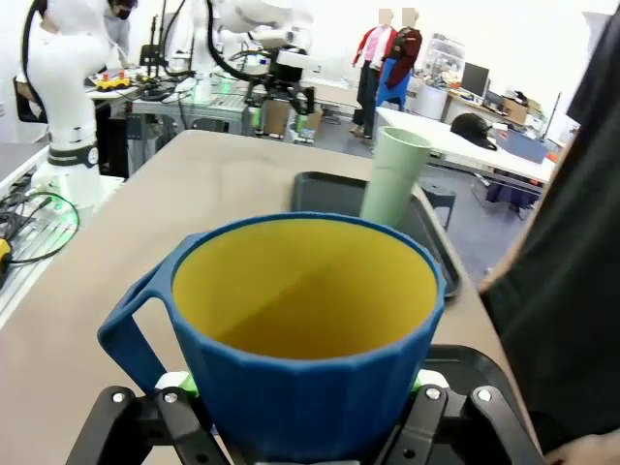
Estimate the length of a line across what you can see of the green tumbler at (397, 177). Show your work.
Real size: about 7.1 cm
Endpoints: (372, 172), (415, 182)
Apparent size = sqrt((415 - 372)^2 + (182 - 172)^2) = 44 px
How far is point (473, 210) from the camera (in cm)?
298.5
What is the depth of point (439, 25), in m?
3.92
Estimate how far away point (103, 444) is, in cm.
6.7
